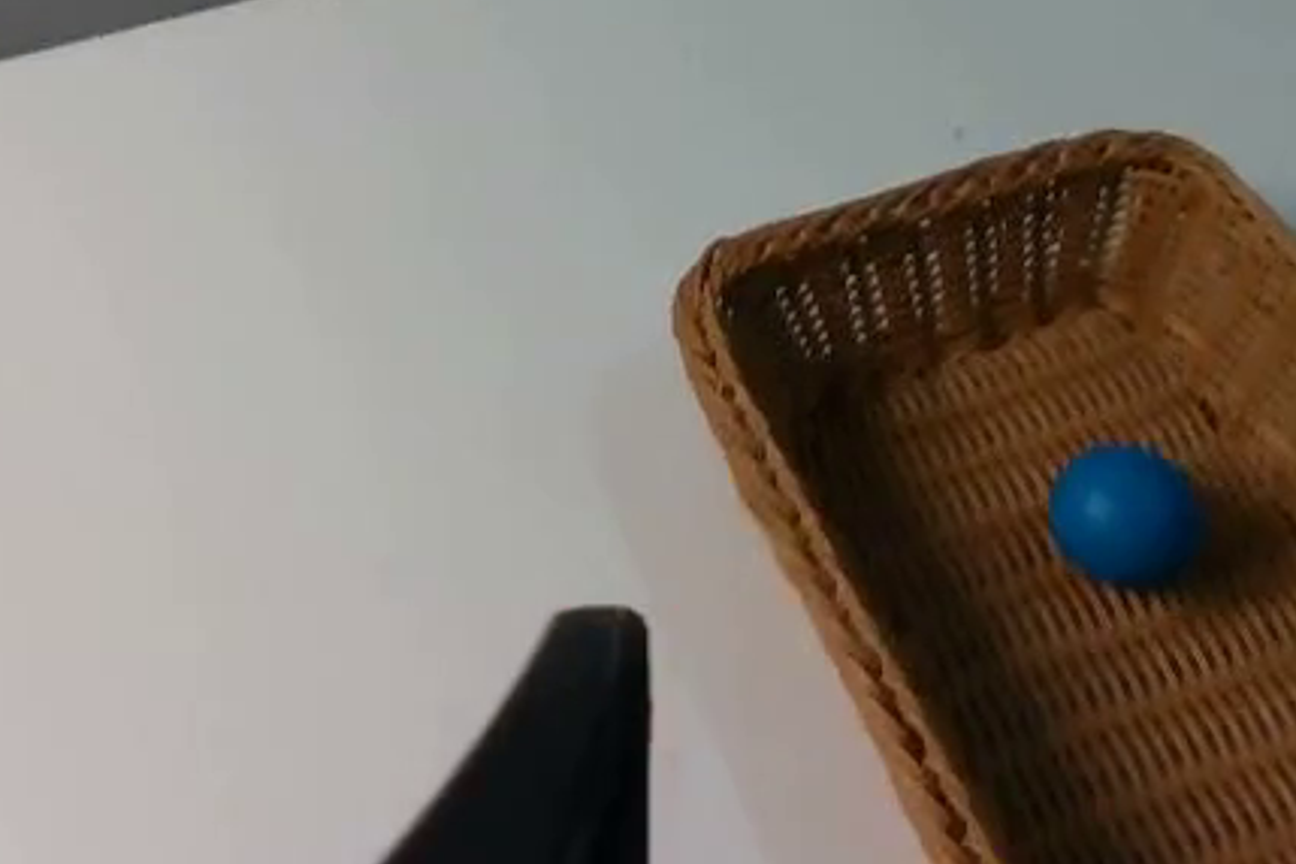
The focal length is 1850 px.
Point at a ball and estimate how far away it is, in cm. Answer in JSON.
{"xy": [1122, 515], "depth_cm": 53.8}
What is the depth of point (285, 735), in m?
0.54
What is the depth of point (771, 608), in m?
0.57
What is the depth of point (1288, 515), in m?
0.58
